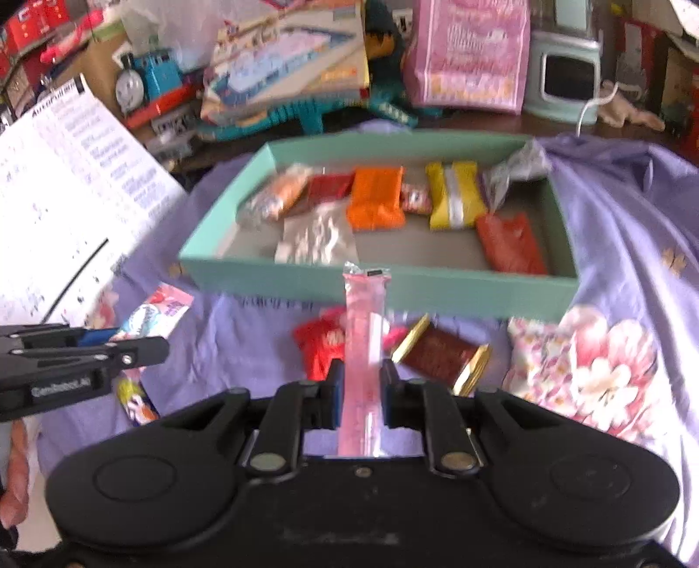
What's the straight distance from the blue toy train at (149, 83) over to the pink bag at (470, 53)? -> Looks like 63.3 centimetres.
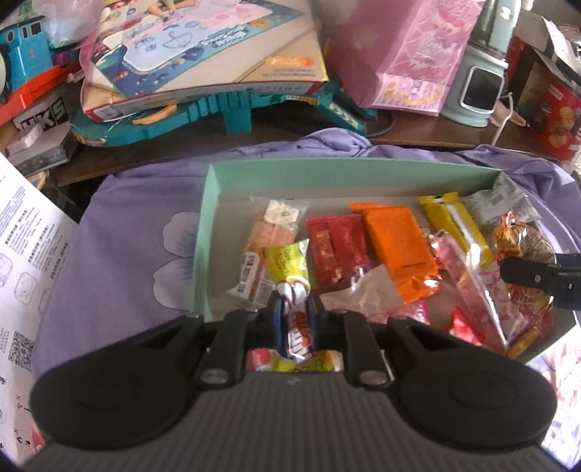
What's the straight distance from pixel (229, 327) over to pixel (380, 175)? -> Looks like 24.7 centimetres.
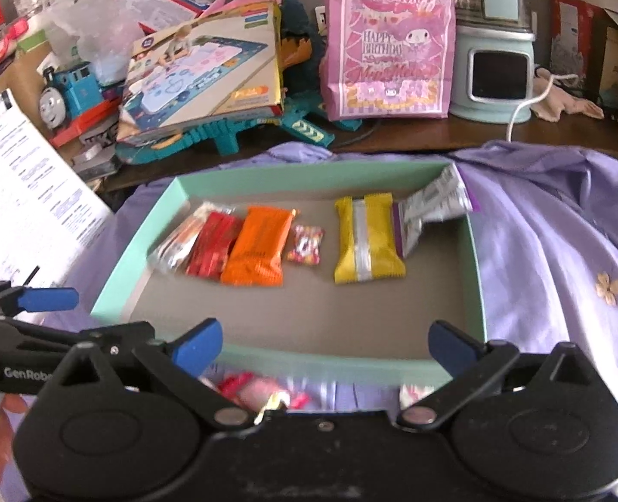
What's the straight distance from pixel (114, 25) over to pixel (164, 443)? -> Looks like 77.2 centimetres.
